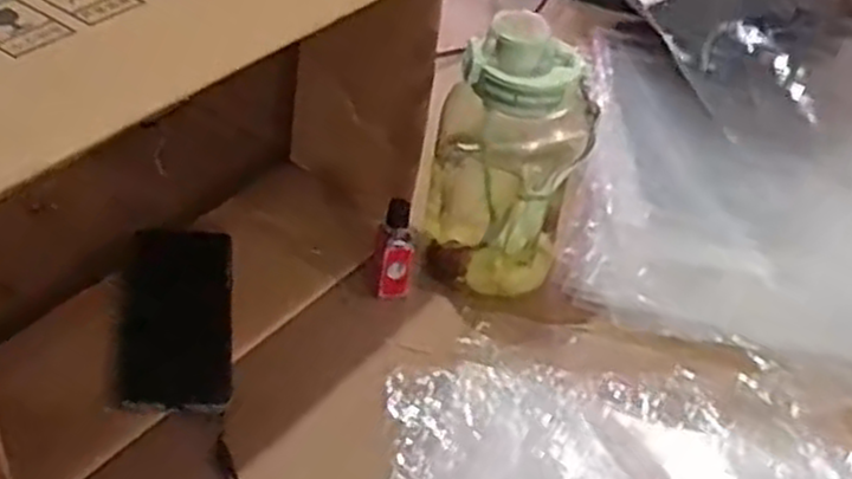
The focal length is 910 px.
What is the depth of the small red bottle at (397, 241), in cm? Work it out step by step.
Edges: (401, 197), (392, 299)
True size ≈ 7.8 cm
Size in pixels = √((401 − 392)² + (299 − 197)²) = 102 px
Depth = focal length × true size / size in pixels = 910 × 7.8 / 102 = 69.6 cm
